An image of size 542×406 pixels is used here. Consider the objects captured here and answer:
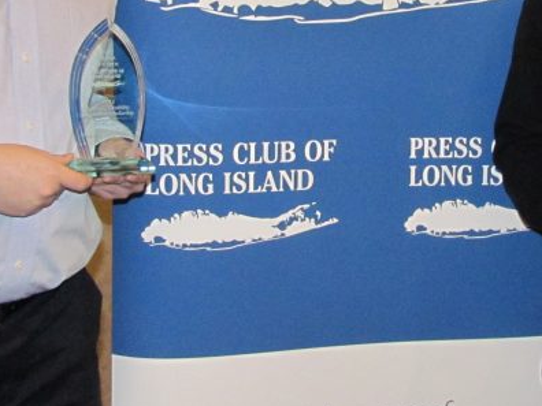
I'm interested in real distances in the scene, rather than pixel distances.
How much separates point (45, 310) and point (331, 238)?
557mm

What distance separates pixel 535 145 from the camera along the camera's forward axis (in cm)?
176

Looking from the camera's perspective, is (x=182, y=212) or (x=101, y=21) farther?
(x=182, y=212)

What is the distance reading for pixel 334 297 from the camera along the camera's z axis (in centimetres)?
196

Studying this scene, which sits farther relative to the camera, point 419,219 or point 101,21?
point 419,219

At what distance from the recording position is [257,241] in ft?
6.25

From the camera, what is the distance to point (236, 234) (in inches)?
74.6

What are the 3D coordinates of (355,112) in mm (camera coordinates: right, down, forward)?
(154, -165, 1888)

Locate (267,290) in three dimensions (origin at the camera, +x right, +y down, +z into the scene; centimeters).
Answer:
(0, 16, 193)

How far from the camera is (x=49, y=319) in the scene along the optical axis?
1.62 m

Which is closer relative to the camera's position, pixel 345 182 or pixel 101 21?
pixel 101 21

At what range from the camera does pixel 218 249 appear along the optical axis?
1.89 metres

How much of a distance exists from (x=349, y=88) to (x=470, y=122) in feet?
0.81

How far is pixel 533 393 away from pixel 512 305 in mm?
185

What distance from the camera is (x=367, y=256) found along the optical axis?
6.41 feet

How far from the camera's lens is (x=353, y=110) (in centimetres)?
189

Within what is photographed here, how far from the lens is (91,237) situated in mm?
1678

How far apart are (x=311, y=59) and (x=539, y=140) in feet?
1.41

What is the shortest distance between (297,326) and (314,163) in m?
0.31

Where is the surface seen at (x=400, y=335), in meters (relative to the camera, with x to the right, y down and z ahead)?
(0.25, 0.25, 2.00)

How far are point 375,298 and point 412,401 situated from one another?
22 centimetres
